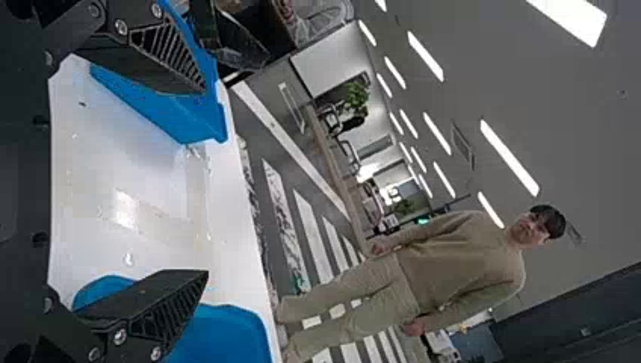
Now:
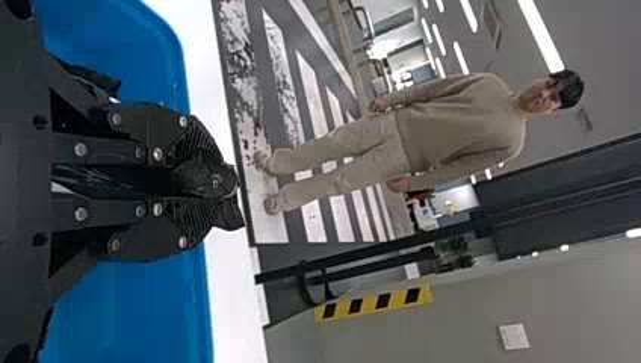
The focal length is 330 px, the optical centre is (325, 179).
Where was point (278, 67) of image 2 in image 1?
[279, 208]
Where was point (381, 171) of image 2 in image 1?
[392, 314]
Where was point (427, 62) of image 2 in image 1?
[410, 178]
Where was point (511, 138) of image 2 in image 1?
[513, 271]
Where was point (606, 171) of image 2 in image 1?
[616, 307]
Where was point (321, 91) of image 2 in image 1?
[318, 222]
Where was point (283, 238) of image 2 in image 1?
out of view
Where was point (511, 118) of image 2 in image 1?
[508, 251]
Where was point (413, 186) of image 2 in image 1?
[427, 328]
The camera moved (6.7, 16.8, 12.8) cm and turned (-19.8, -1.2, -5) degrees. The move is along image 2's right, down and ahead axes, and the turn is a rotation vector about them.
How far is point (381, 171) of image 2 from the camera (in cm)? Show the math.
Match in image 1: (392, 314)
Lens distortion: small
With the camera's turn undone = (392, 314) rotated by (19.8, 1.2, 5) degrees = (387, 199)
Parallax in y = 199 - 171 = 28 px
Pixels from centre = 199 - 179 = 20 px
Depth = (focal length × move down - pixels from centre × move ahead) / parallax = (330 × 16.8 - 20 × 12.8) / 28 = (5544 - 256) / 28 = 5288 / 28 = 188.9 cm
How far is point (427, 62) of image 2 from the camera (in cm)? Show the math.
Match in image 1: (410, 178)
Lens distortion: small
With the camera's turn undone = (410, 178) rotated by (19.8, 1.2, 5) degrees = (428, 67)
Parallax in y = 67 - 62 = 5 px, too small to triangulate
Estimated depth ≈ 756.7 cm
